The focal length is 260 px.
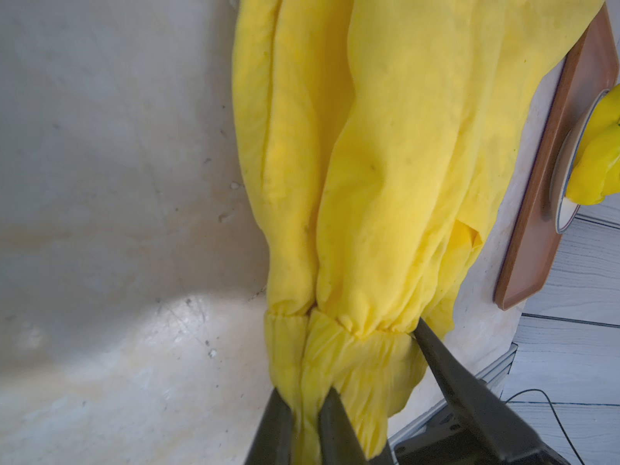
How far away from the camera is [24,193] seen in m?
0.07

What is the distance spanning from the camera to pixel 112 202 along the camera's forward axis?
8.6cm

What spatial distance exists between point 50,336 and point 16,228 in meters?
0.04

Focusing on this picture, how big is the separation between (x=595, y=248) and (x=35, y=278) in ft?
2.96

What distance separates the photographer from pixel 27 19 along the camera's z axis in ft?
0.21

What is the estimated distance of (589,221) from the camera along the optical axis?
582 millimetres

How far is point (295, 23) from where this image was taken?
0.09m

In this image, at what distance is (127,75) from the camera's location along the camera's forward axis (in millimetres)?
81

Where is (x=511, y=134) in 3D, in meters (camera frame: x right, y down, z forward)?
(0.116, -0.053, 0.161)

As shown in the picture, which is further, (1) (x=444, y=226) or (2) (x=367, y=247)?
(1) (x=444, y=226)

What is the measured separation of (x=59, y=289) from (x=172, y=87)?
7.6 cm

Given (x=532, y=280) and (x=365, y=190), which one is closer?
(x=365, y=190)

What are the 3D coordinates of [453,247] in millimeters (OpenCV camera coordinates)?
(76, 8, 146)

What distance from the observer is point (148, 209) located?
0.09m

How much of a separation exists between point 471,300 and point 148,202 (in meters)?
0.41

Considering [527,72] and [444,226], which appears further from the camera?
[527,72]

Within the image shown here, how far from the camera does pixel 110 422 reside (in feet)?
0.34

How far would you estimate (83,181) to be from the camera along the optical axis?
0.262ft

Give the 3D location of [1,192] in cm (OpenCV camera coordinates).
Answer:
(-9.0, -1.1, 6.9)

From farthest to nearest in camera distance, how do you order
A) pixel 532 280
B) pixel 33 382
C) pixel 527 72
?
pixel 532 280 → pixel 527 72 → pixel 33 382

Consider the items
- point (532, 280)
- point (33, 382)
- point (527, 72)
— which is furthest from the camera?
point (532, 280)

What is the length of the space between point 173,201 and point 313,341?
73mm

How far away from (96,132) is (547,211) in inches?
23.61
